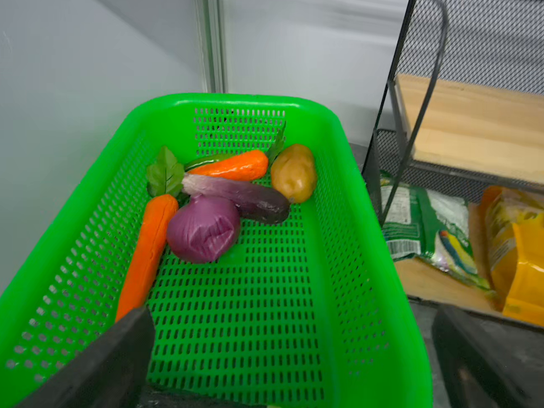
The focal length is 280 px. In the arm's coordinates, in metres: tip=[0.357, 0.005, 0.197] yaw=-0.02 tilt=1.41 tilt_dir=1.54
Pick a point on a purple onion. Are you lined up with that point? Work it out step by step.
Purple onion: pixel (205, 225)
Spot straight below the gripper: below the picture
Offset right in the picture ≈ -0.069 m
Offset up in the picture ≈ 0.145 m
Picture right, in the arm's axes = (cos(yaw), sin(yaw)) = (cos(-0.02), sin(-0.02)) = (1.000, -0.020)
Picture up, in the arm's axes = (-sin(yaw), cos(yaw)) = (0.020, 1.000)
Move = offset right × picture right + offset up × picture up = -0.069 × (1.000, -0.020) + 0.145 × (0.020, 1.000) = (-0.066, 0.146) m
New position = tip + move = (0.357, 0.005) + (-0.066, 0.146) = (0.291, 0.151) m
Length of the move = √((-0.066)² + 0.146²) = 0.160 m
Lined up (within 0.02 m)? 0.160 ≥ 0.02, so no
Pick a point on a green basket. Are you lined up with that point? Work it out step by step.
Green basket: pixel (286, 325)
Spot straight below the gripper: below the picture
Offset right in the picture ≈ 0.016 m
Offset up in the picture ≈ 0.086 m
Picture right, in the arm's axes = (cos(yaw), sin(yaw)) = (cos(-0.02), sin(-0.02)) = (1.000, -0.020)
Picture up, in the arm's axes = (-sin(yaw), cos(yaw)) = (0.020, 1.000)
Move = offset right × picture right + offset up × picture up = 0.016 × (1.000, -0.020) + 0.086 × (0.020, 1.000) = (0.018, 0.086) m
New position = tip + move = (0.357, 0.005) + (0.018, 0.086) = (0.375, 0.091) m
Length of the move = √(0.018² + 0.086²) = 0.088 m
Lined up (within 0.02 m)? 0.088 ≥ 0.02, so no
